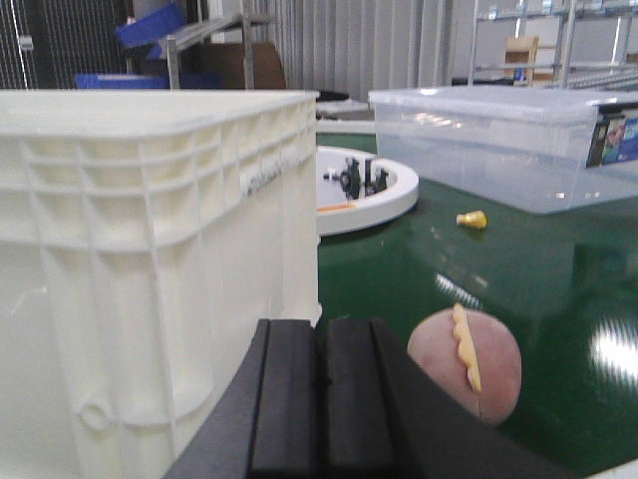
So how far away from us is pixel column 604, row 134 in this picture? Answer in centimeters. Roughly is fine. Close to 82 centimeters.
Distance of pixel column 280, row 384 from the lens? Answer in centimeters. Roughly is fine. Around 9 centimeters.
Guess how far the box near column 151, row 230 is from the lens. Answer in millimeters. It's about 222 millimeters away.
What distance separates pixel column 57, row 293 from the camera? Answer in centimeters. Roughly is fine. I'd estimate 23 centimeters.
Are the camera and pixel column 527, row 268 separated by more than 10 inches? yes
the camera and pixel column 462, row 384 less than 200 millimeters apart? no
